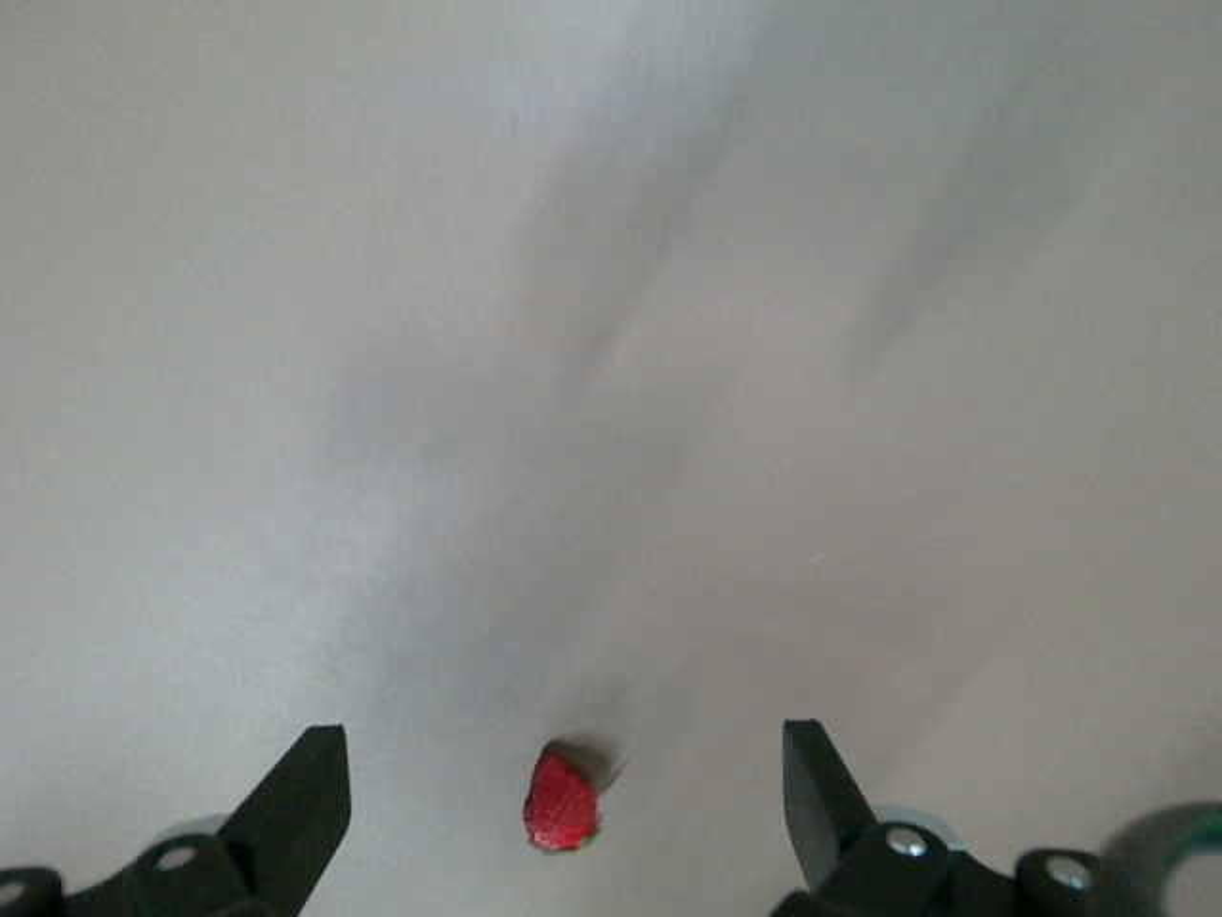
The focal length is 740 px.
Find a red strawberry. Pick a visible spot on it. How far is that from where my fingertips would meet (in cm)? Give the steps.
Where the fingertips would meet: pixel (567, 730), depth ~ 16.4 cm
Red strawberry: pixel (562, 803), depth ~ 29.7 cm
Ahead = object depth - fingertip depth = 29.7 - 16.4 = 13.3 cm
Right of the fingertips ~ -1.1 cm
Down from the fingertips ~ 7.8 cm
Straight-line distance = sqrt(ahead**2 + right**2 + down**2) = sqrt(13.3**2 + (-1.1)**2 + 7.8**2) = 15.5 cm
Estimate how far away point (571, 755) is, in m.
0.31
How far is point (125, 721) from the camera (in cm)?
29.0
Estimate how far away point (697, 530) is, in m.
0.28
